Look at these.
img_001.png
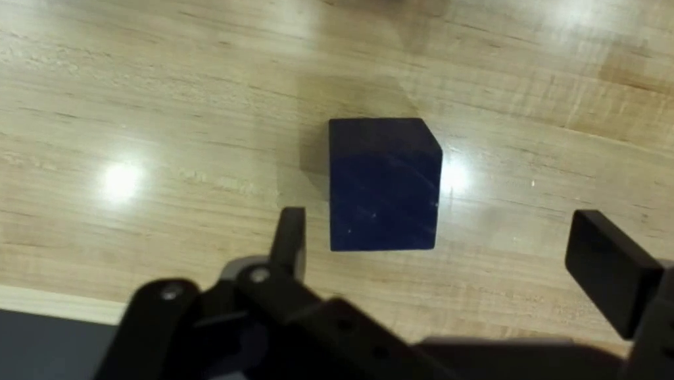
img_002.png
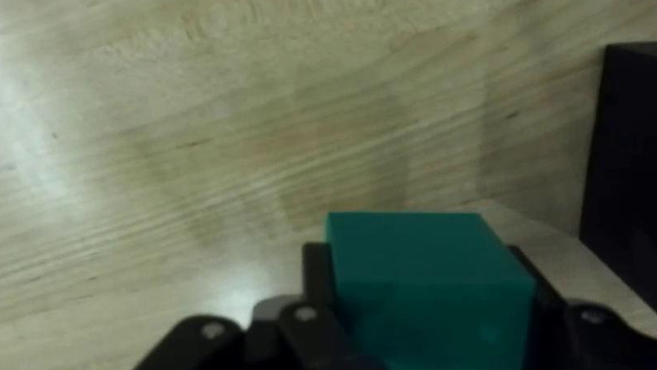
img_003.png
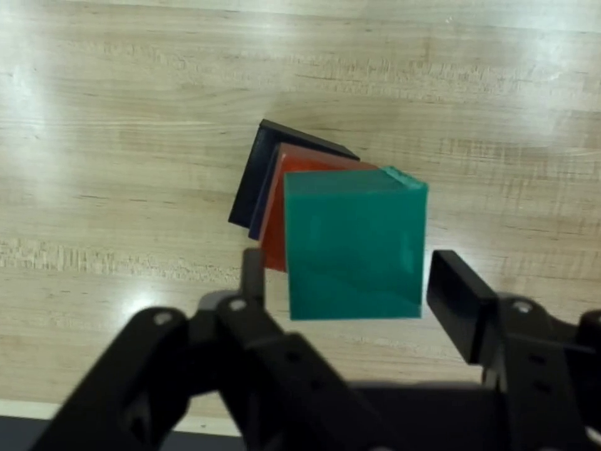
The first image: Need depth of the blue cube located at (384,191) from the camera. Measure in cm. Maybe 22.0 cm.
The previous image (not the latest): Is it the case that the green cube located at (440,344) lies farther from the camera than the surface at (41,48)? no
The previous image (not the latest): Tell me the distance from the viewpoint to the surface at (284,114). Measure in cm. The depth is 19.5 cm.
